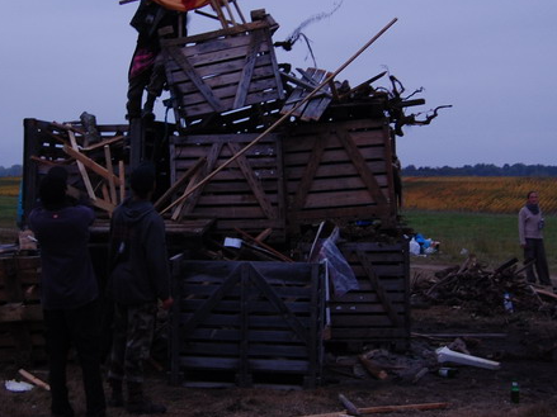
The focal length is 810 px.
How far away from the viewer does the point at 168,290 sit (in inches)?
261

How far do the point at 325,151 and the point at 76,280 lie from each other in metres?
3.84

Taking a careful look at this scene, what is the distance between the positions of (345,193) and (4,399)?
430 cm

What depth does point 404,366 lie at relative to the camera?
8.40m

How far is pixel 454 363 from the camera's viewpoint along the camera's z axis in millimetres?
8629

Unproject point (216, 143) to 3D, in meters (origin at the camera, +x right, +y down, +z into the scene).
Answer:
(-0.72, -0.75, 9.32)

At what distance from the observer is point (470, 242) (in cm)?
2703

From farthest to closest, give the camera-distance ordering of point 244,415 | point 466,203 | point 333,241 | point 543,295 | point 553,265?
point 466,203, point 553,265, point 543,295, point 333,241, point 244,415

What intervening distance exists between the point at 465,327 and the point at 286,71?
4396 mm

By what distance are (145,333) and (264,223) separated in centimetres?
278

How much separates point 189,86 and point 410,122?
2635 mm

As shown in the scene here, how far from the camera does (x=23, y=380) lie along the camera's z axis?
7.45 m

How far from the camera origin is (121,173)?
974 cm

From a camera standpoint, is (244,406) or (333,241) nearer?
(244,406)

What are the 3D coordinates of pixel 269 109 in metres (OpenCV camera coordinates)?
(-0.11, -1.16, 9.46)

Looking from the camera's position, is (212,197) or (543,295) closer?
(212,197)

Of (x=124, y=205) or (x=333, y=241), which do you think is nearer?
(x=124, y=205)

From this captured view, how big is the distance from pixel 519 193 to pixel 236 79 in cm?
6688

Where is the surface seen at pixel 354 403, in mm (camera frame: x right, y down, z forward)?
(649, 1675, 7064)

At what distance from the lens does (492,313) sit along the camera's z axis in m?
12.4

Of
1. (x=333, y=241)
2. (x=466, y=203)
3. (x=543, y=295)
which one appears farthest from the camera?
(x=466, y=203)

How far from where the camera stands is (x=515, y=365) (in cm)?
884

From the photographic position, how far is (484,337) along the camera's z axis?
1042 cm
